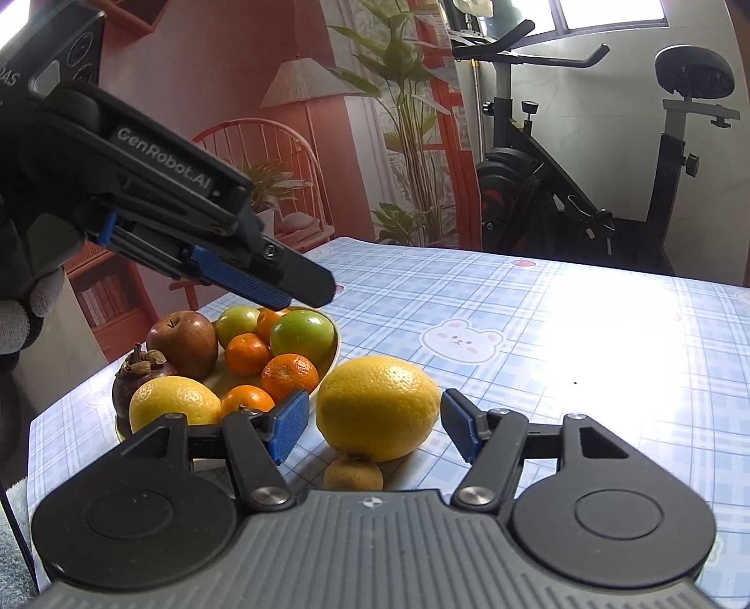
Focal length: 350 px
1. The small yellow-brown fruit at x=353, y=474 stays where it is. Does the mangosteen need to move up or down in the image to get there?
down
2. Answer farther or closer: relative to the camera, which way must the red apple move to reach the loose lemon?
closer
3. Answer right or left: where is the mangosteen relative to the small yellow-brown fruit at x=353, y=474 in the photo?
left
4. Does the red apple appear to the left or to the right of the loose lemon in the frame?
left
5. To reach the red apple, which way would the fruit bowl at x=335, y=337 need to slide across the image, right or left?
left
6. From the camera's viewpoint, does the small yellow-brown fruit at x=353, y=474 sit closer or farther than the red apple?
closer
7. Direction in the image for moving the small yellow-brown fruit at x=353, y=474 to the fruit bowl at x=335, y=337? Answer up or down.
up
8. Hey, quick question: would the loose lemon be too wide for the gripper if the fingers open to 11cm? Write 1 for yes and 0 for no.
0
